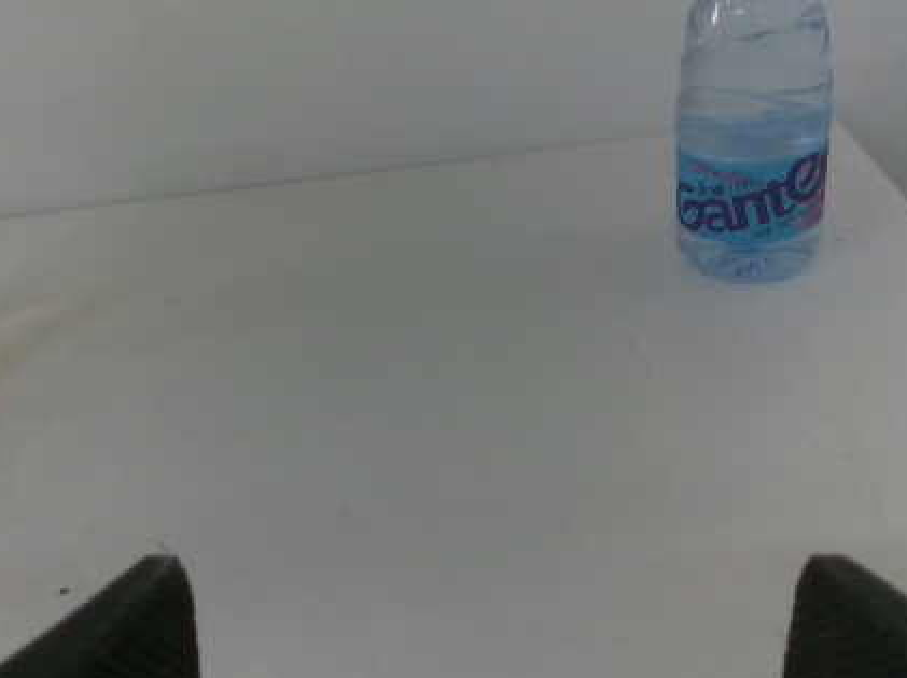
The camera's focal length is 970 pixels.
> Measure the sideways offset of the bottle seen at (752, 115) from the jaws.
Right 12.5 centimetres.
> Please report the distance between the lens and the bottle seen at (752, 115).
41.0 centimetres.
